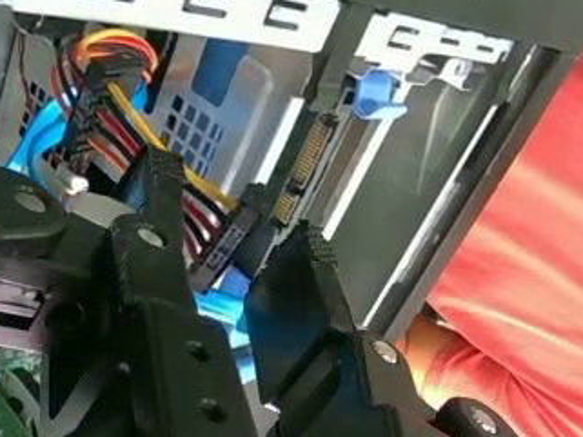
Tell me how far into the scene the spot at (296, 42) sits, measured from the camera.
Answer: 156mm.
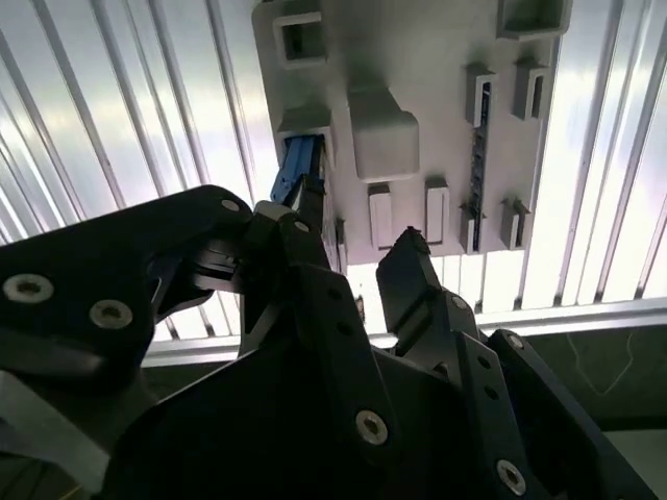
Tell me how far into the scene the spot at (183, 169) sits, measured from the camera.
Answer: 348mm.
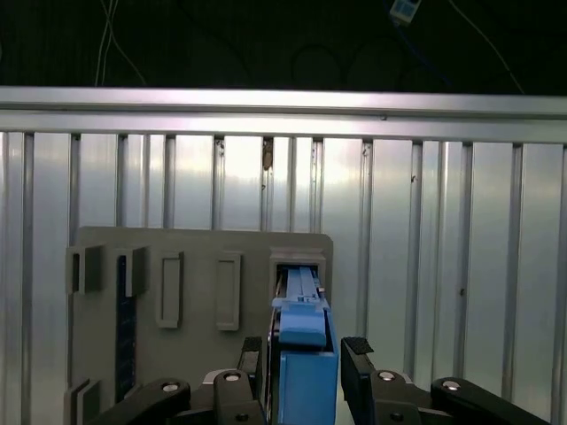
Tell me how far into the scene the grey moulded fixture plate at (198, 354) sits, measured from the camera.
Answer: 281mm.
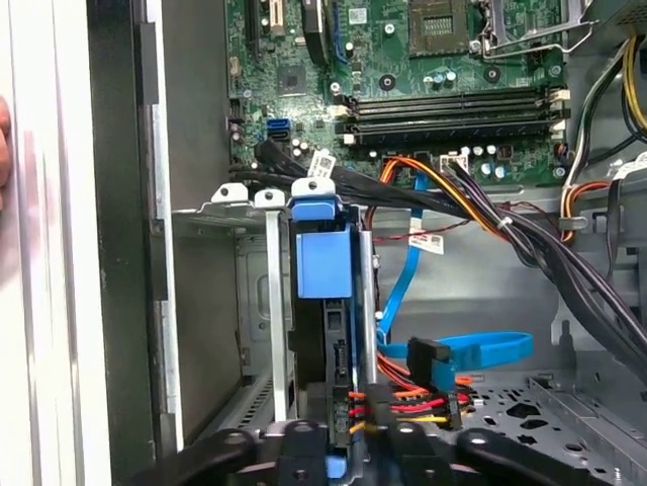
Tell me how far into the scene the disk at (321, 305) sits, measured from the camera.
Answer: 165mm.
